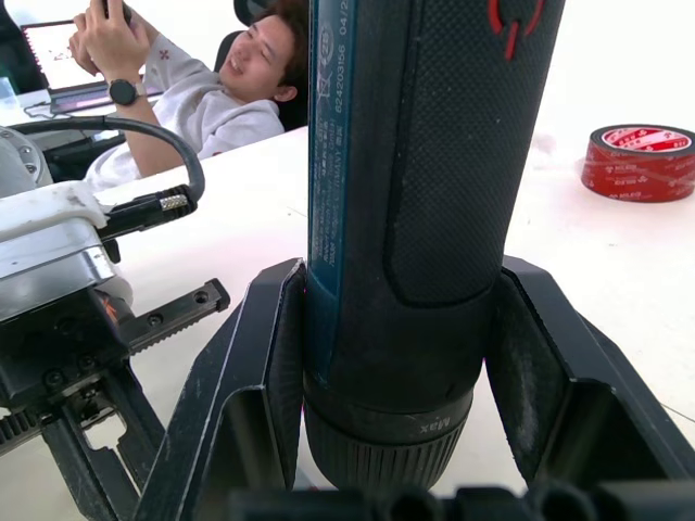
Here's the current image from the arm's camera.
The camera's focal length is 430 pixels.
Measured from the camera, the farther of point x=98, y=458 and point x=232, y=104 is point x=232, y=104.
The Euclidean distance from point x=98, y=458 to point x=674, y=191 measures 18.0in.
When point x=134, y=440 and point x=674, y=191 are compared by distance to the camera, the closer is point x=134, y=440.
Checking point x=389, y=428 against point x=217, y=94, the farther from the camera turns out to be point x=217, y=94.
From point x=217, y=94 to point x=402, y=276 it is 37.7in.
